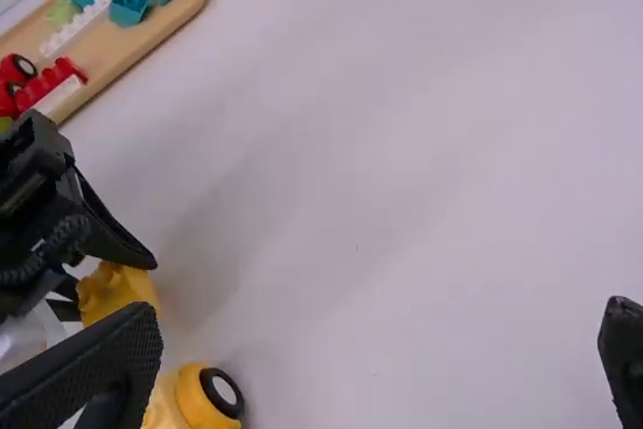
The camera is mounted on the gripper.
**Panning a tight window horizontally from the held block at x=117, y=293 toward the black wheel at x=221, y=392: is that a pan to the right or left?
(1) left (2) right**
2

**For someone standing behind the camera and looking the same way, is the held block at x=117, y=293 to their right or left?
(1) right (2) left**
2

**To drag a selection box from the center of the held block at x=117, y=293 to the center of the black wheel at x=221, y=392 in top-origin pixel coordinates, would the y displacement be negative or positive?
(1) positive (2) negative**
1

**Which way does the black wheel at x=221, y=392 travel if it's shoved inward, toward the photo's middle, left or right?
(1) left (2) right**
2

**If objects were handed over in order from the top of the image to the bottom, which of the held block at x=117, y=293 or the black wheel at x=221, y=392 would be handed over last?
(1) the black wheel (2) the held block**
1

